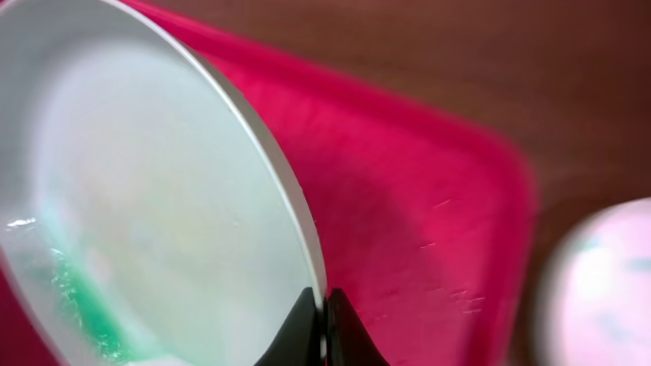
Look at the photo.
For this image, determine the depth of the spot at pixel (335, 108).
Options: 13.8 centimeters | 23.4 centimeters | 39.6 centimeters
23.4 centimeters
camera to the spot at pixel (566, 191) distance pls
Options: 3.9 centimeters | 13.3 centimeters | 24.7 centimeters | 7.2 centimeters
24.7 centimeters
I'm wondering how far the spot at pixel (566, 191) is from the spot at pixel (606, 305).
Options: 5.2 centimeters | 8.2 centimeters
8.2 centimeters
I'd like the distance from the camera to the spot at pixel (352, 197).
Options: 22.6 centimeters | 45.9 centimeters | 32.2 centimeters
22.6 centimeters
Check which of the spot at pixel (606, 305) and the spot at pixel (239, 312) is farther from the camera.
Options: the spot at pixel (239, 312) | the spot at pixel (606, 305)
the spot at pixel (606, 305)
How far off is the spot at pixel (494, 82) from whoever took this picture?
Options: 25.8 centimeters | 38.7 centimeters
25.8 centimeters
So is the spot at pixel (619, 257) further from the camera than 10 centimeters, would you say?
Options: Yes | No
Yes
